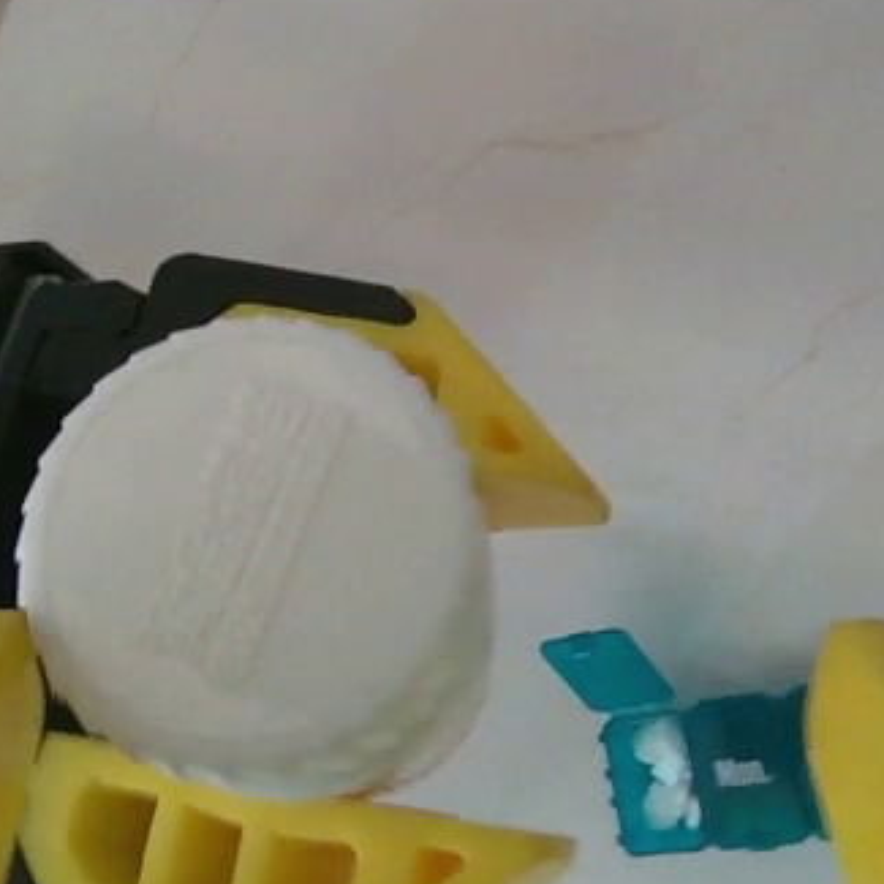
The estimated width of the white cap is 4.0 centimetres.
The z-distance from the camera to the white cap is 8.9 centimetres.
